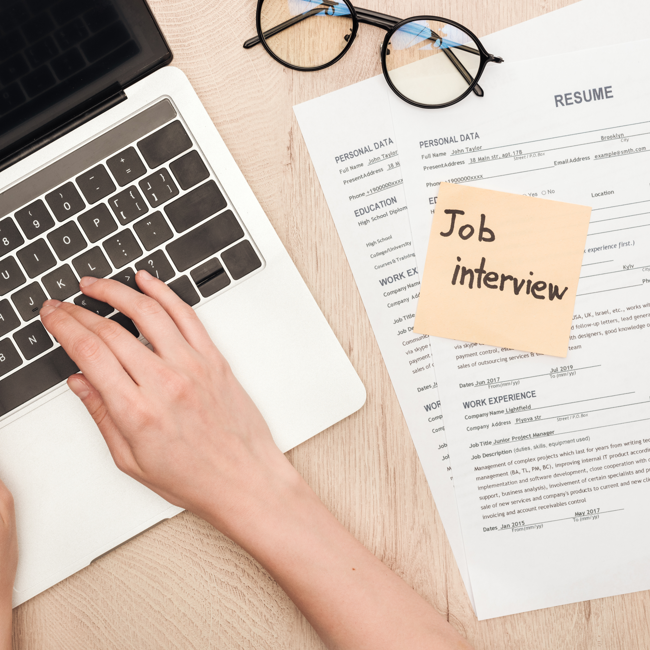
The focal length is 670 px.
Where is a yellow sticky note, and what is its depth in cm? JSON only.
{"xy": [502, 269], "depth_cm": 36.1}
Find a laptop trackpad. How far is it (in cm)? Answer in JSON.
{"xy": [65, 492], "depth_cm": 34.0}
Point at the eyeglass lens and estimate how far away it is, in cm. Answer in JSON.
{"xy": [431, 61], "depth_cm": 36.2}
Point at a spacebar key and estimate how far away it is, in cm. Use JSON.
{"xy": [18, 388], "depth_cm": 33.6}
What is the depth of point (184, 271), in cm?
33.9
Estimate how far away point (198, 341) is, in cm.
33.3
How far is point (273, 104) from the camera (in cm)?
36.5
